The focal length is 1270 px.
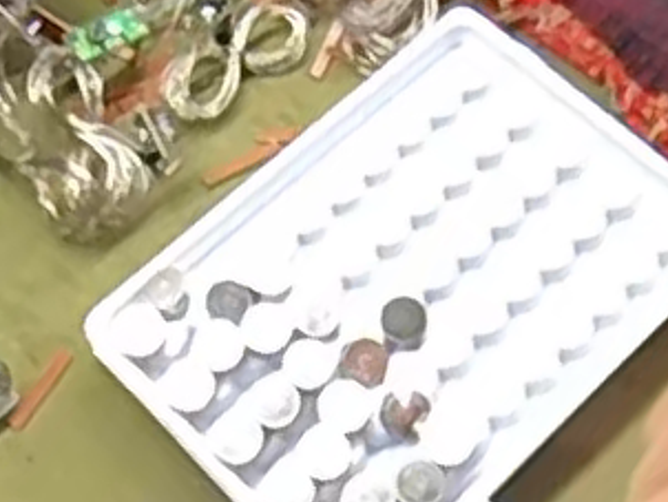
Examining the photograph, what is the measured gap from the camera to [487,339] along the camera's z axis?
300 millimetres

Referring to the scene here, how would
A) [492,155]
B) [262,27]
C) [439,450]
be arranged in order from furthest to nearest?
[262,27] > [492,155] > [439,450]

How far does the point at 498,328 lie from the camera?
11.82 inches

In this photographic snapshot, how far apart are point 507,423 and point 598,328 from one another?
0.031m

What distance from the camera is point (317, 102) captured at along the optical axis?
343 millimetres

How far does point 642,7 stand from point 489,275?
0.283 ft

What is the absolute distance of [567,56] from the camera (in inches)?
13.53

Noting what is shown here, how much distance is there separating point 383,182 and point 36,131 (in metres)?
0.092

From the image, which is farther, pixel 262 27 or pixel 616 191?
pixel 262 27

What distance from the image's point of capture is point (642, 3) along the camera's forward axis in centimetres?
33.3

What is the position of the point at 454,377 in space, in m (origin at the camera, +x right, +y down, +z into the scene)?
(0.028, 0.029, 0.296)

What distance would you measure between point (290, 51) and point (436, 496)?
0.130 meters

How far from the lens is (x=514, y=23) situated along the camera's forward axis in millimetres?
346

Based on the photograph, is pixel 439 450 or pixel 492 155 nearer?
pixel 439 450

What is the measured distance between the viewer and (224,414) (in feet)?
0.960

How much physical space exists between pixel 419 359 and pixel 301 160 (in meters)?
0.061

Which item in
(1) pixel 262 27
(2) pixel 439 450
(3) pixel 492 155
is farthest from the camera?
(1) pixel 262 27

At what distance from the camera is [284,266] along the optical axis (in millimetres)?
306

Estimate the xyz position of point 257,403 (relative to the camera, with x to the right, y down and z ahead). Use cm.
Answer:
(-1.7, 3.4, 28.9)

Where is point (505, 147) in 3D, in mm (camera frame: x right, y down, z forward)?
(43, -26, 320)

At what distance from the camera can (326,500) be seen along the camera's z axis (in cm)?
28.0

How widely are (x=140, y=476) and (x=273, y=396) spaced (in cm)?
4.1
